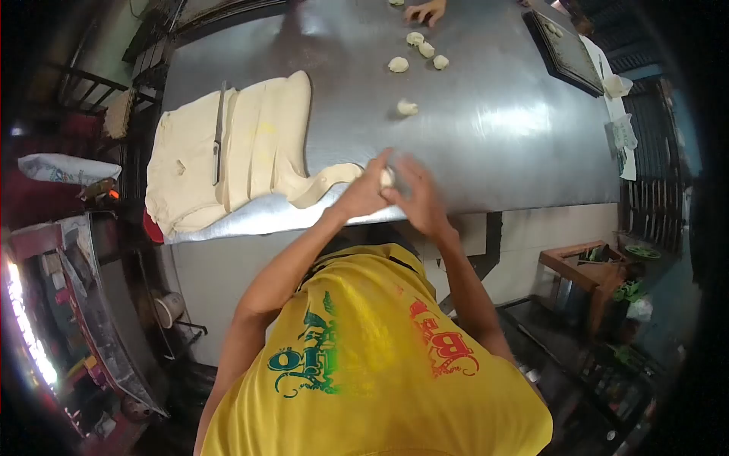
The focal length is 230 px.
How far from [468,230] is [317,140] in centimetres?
123.3

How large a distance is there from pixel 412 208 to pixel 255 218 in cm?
39.6

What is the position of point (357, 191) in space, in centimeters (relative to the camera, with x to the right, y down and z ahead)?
(0.8, -6.9, 41.3)

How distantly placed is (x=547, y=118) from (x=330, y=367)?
3.125 ft

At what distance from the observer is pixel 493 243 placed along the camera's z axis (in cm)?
147.0

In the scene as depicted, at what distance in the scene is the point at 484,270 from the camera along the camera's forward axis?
4.940 feet

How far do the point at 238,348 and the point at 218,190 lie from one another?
1.351 feet

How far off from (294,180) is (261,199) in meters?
0.112

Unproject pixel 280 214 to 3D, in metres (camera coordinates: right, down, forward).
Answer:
(-0.186, -0.040, 0.571)

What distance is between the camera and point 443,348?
0.199 meters

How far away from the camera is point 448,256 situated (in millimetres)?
387

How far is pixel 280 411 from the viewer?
0.482 feet

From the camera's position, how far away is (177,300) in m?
1.442

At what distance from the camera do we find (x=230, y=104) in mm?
503

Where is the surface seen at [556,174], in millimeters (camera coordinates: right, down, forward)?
(711, -195, 560)

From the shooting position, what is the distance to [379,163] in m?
0.429

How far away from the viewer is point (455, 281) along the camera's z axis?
389 mm
